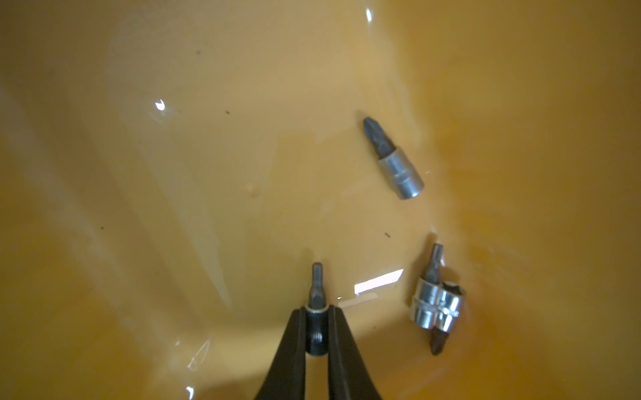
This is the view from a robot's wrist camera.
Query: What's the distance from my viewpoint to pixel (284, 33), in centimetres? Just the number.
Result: 8.0
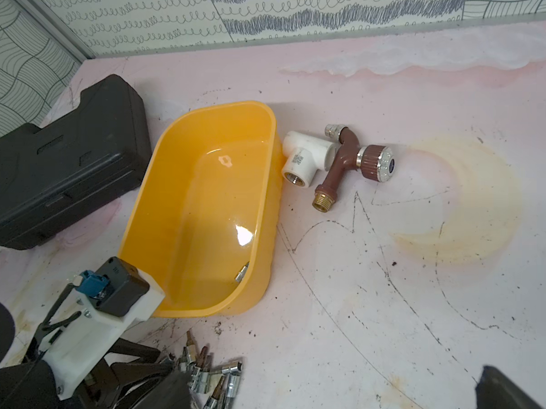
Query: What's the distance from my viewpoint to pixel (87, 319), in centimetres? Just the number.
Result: 26.3
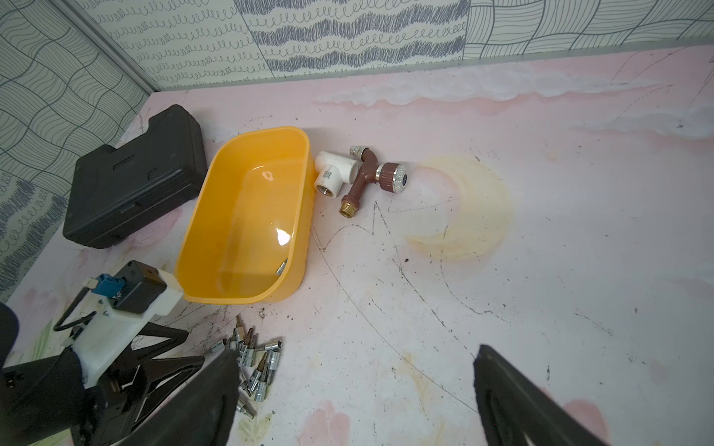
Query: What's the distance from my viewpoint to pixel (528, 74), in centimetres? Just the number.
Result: 39.8
